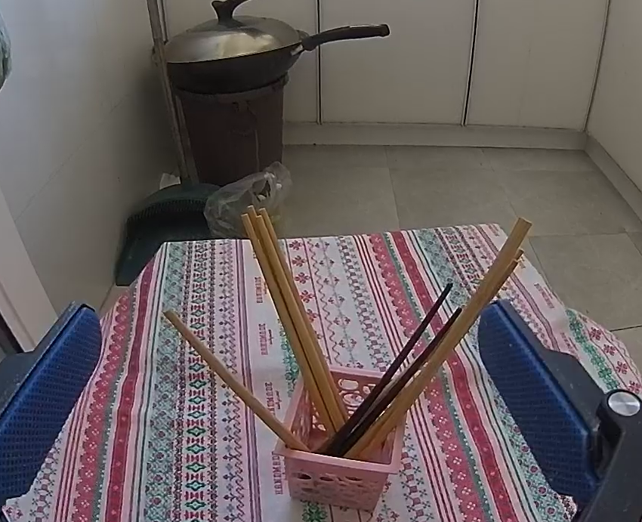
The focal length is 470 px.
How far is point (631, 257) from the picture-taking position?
911 mm

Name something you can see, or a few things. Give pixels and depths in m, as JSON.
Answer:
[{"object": "lidded wok", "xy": [233, 47], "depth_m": 0.801}, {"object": "dustpan", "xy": [161, 225], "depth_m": 0.925}, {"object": "small pink lattice basket", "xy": [336, 467], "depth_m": 0.272}, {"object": "patterned tablecloth", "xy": [180, 515], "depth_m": 0.322}]

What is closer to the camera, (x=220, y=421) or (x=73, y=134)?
(x=220, y=421)

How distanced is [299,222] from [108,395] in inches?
27.21

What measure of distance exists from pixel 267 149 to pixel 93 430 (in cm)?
76.1

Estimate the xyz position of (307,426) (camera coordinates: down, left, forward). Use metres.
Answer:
(0.123, 0.009, 0.331)

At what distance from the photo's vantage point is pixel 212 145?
3.183ft

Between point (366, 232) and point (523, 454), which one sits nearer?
point (523, 454)

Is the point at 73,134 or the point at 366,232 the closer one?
the point at 73,134

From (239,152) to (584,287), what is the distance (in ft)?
2.598

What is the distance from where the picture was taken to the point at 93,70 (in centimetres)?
71.2

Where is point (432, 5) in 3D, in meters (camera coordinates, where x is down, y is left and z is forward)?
(-0.605, -0.282, 0.984)

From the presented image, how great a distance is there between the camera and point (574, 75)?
3.554 ft

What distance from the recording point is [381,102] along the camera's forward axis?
3.838 feet

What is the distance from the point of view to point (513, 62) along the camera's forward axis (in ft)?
3.528

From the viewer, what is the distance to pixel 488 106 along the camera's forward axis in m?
1.170

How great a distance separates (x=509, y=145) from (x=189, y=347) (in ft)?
3.702

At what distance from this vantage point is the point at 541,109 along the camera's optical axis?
45.93 inches
